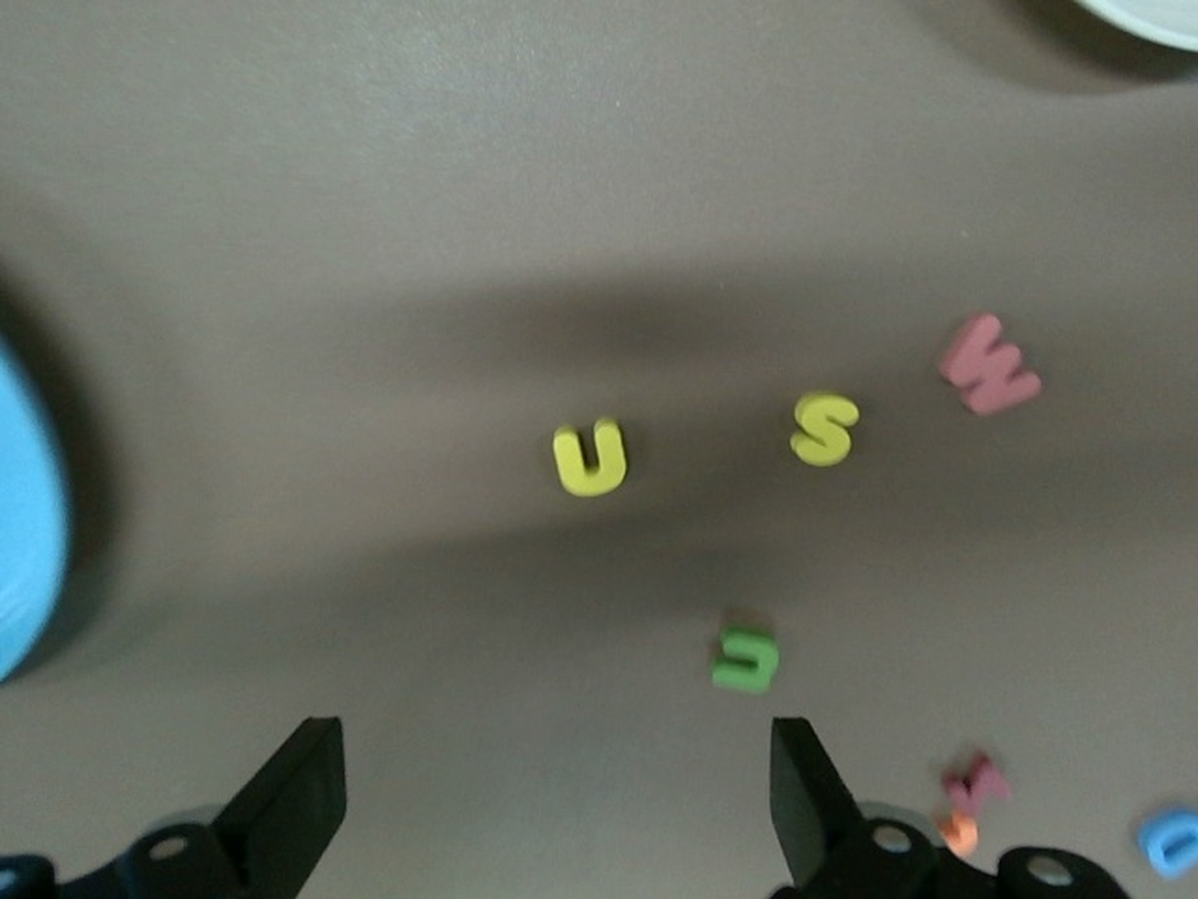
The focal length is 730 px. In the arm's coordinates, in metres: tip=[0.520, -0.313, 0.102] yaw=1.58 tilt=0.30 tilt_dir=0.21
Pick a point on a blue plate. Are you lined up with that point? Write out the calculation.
Blue plate: at (34, 506)
Going straight down, the gripper lands at: (557, 519)
Error right in the image ≈ -0.164 m
Error up in the image ≈ 0.024 m
Image right, in the arm's axes = (cos(yaw), sin(yaw)) = (cos(1.58), sin(1.58)) = (-0.009, 1.000)
Image up, in the arm's axes = (-sin(yaw), cos(yaw)) = (-1.000, -0.009)
Move = error right × image right + error up × image up = -0.164 × (-0.009, 1.000) + 0.024 × (-1.000, -0.009) = (-0.023, -0.164) m
New position = tip + move = (0.520, -0.313) + (-0.023, -0.164) = (0.497, -0.477) m
Length of the move = √((-0.023)² + (-0.164)²) = 0.166 m
Lined up (within 0.02 m)? 0.166 ≥ 0.02, so no
